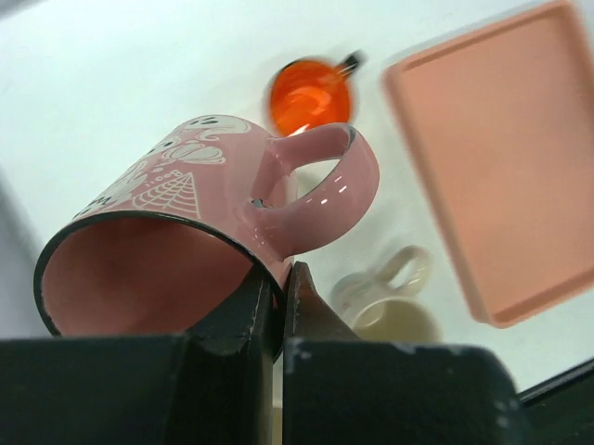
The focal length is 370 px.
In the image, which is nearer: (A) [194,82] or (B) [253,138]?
(B) [253,138]

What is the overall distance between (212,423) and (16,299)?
50.5 cm

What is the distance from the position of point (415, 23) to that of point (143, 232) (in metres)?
0.434

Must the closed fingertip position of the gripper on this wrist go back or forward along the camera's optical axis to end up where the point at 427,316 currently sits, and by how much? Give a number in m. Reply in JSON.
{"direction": "forward", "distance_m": 0.182}

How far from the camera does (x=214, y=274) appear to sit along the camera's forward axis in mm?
159

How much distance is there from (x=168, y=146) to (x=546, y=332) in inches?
21.51

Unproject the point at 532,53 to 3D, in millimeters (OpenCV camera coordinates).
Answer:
(287, -210, 437)

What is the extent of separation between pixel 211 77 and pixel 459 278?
396 mm

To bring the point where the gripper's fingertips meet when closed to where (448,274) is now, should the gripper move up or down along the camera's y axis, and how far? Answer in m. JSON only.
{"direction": "down", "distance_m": 0.045}

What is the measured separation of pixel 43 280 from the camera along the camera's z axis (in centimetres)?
11.2

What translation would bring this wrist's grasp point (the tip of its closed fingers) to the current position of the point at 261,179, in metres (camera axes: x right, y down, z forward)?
(-0.007, -0.034, -0.017)

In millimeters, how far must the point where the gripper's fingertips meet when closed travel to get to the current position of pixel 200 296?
37

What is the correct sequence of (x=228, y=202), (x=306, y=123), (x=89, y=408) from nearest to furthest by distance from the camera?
(x=89, y=408)
(x=228, y=202)
(x=306, y=123)

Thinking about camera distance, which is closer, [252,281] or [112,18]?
[252,281]

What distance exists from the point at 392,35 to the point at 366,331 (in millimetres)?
367

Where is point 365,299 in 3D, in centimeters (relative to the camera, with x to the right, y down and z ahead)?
(6.7, 7.0, 34.8)

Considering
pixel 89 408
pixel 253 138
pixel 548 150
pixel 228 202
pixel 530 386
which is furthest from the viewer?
pixel 530 386

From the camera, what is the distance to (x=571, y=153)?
45.2cm

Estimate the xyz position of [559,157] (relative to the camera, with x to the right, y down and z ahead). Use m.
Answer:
(0.331, -0.087, 0.452)

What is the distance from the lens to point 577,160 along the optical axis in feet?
1.488

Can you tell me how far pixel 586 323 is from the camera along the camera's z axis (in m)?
0.487

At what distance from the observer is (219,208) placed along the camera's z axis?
108mm

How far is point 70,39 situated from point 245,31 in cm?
20.4

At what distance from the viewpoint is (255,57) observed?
0.433 meters

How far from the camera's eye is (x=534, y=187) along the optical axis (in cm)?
45.4

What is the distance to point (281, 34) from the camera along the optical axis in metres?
0.433

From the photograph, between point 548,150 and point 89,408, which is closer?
point 89,408
